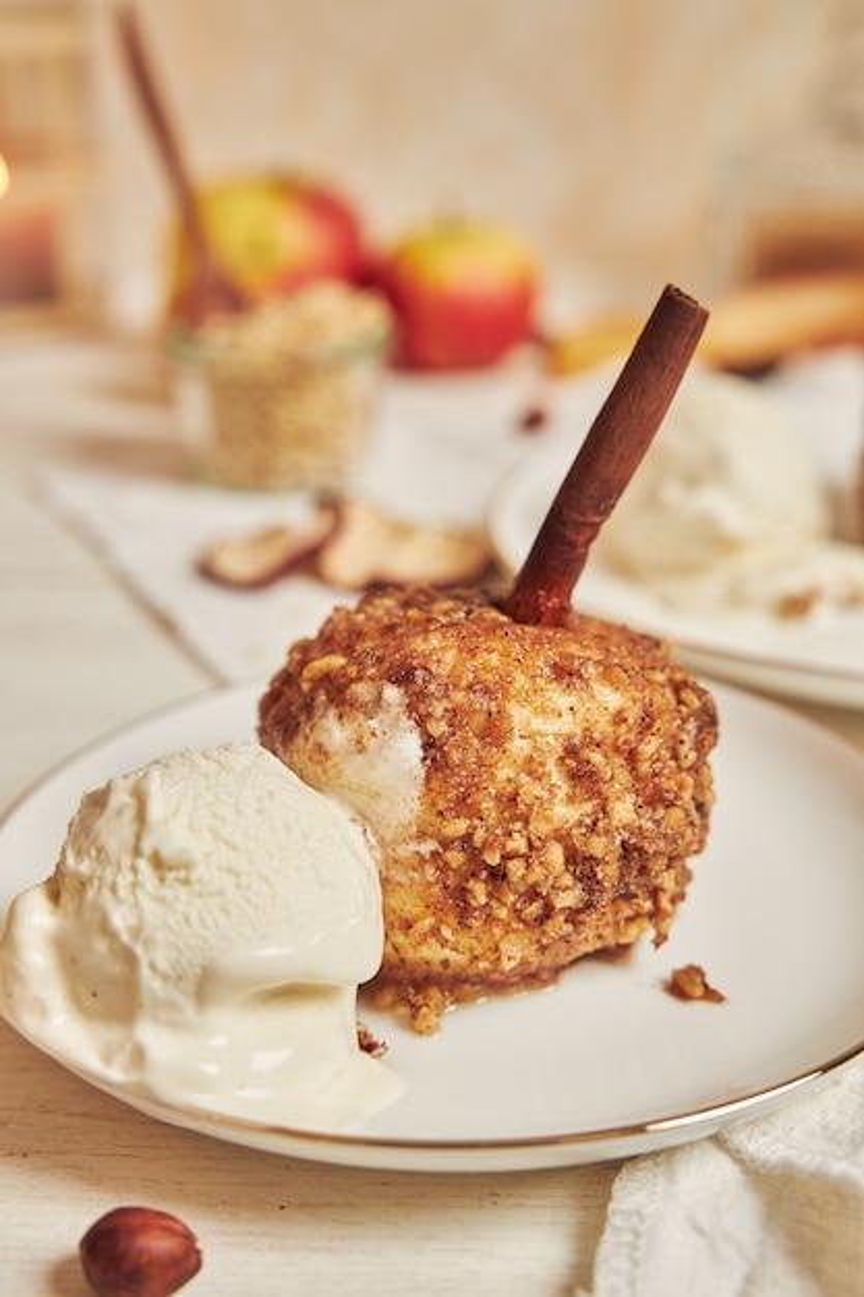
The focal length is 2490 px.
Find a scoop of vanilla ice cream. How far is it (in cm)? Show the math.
Location: (715, 487)
Edge pixels: (616, 568), (792, 423)
Span in the image = sqrt((792 - 616)^2 + (568 - 423)^2) = 228 px
Physical span ≈ 5.7 cm
Depth = focal length * physical span / span in the image = 2490 * 5.7 / 228 = 62.2 cm
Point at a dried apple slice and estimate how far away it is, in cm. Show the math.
Location: (396, 552)
Edge pixels: (322, 545), (490, 558)
Span in the image = sqrt((490 - 322)^2 + (558 - 545)^2) = 169 px
Physical span ≈ 4.4 cm
Depth = focal length * physical span / span in the image = 2490 * 4.4 / 169 = 64.8 cm
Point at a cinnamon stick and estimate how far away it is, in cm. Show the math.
Location: (606, 458)
Edge pixels: (523, 620), (688, 297)
Span in the image = sqrt((688 - 523)^2 + (620 - 297)^2) = 363 px
Physical span ≈ 6.8 cm
Depth = focal length * physical span / span in the image = 2490 * 6.8 / 363 = 46.6 cm
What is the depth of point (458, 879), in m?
0.455
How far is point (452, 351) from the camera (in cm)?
82.1
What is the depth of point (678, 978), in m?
0.468
